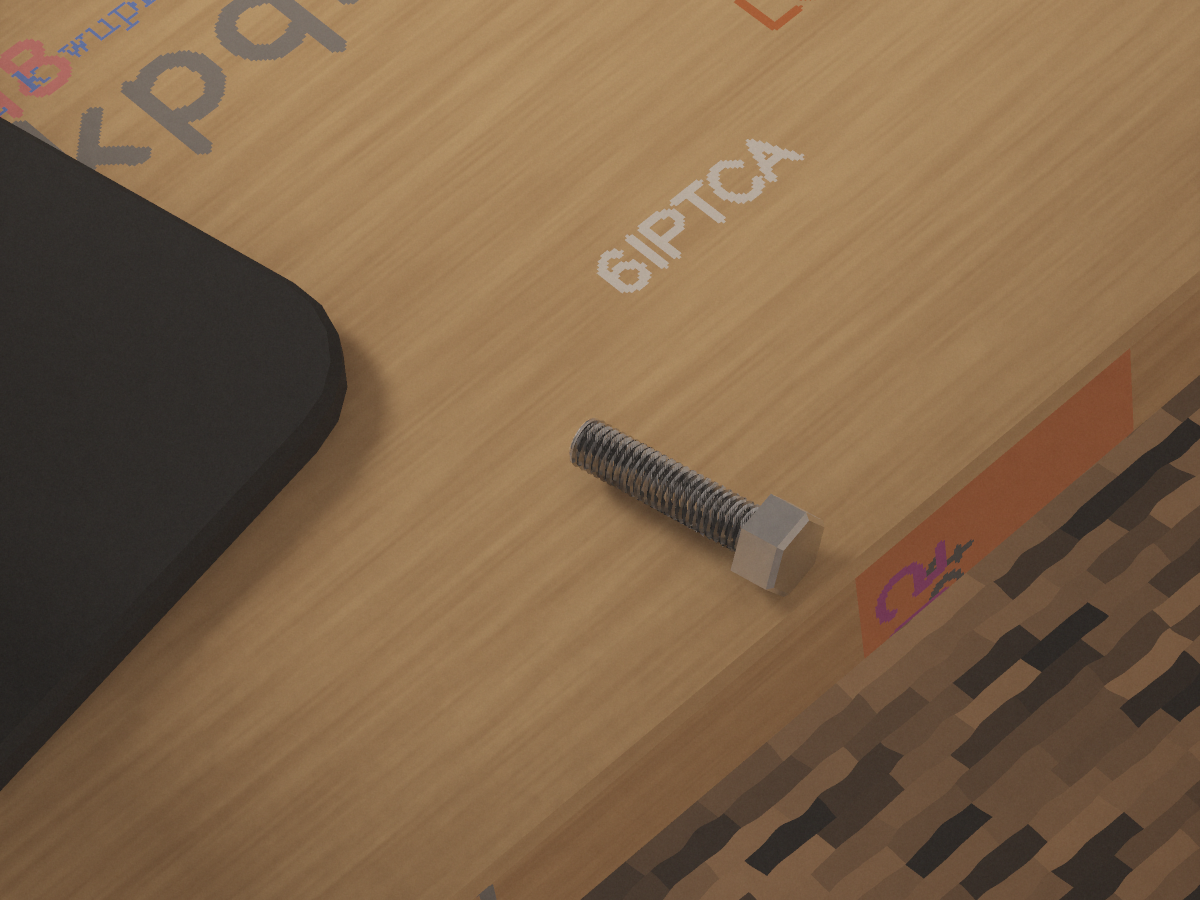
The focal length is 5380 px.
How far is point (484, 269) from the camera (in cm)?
102.3
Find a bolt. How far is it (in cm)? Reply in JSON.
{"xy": [705, 506], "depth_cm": 97.0}
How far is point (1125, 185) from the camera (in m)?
1.02
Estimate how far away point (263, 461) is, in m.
0.99
